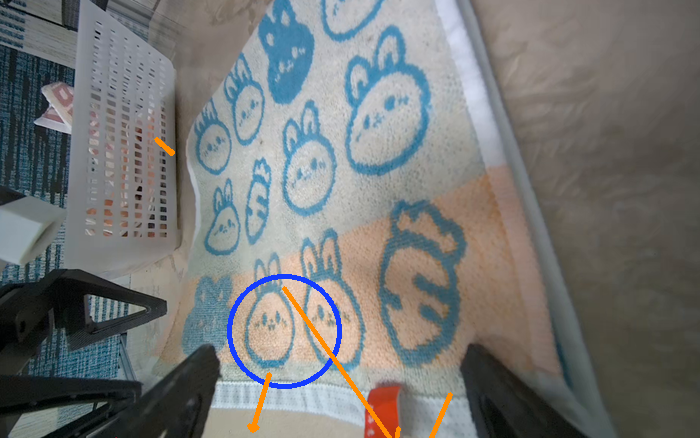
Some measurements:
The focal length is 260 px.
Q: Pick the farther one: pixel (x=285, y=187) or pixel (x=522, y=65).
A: pixel (x=285, y=187)
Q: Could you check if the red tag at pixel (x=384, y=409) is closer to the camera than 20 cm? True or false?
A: true
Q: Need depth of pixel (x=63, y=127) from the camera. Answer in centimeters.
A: approx. 43.5 cm
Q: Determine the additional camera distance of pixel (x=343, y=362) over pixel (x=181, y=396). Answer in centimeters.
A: approx. 6.4 cm
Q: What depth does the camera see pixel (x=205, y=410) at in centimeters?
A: approx. 8.6 cm
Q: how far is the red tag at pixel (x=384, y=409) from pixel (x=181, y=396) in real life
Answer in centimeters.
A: approx. 7.6 cm
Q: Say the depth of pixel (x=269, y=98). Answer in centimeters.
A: approx. 18.8 cm
